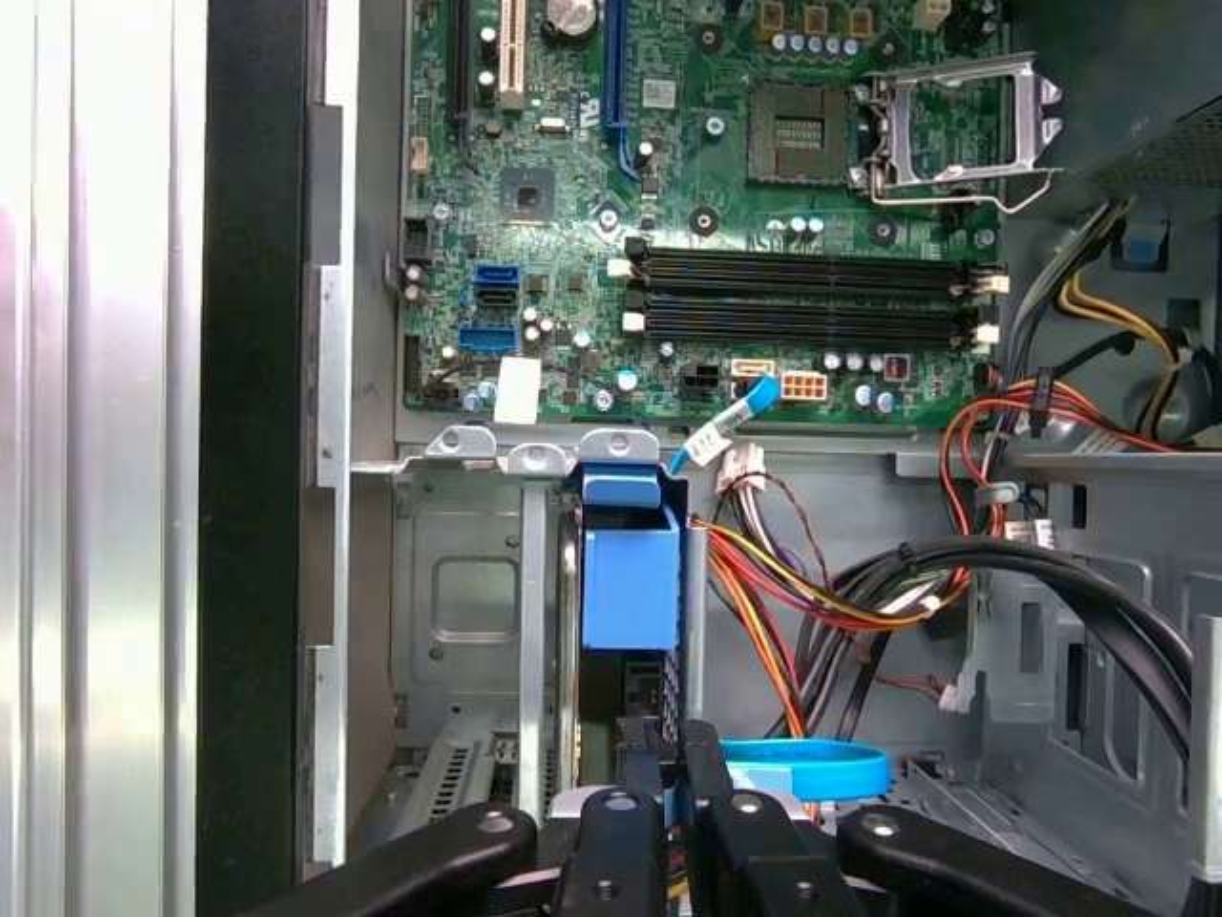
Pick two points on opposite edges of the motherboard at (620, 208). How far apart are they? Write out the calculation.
Actual size ≈ 24.5 cm
Opposite edges: (404, 205), (998, 214)
Size in pixels = √((998 - 404)² + (214 - 205)²) = 594 px
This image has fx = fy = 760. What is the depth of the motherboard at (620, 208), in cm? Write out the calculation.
Distance = focal length × actual size / size in pixels = 760 × 24.5 / 594 = 31.3 cm
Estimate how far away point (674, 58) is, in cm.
30.6
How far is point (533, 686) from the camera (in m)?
0.169
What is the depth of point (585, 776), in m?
0.171
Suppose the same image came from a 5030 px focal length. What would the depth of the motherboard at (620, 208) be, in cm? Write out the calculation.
Distance = focal length × actual size / size in pixels = 5030 × 24.5 / 594 = 207.5 cm
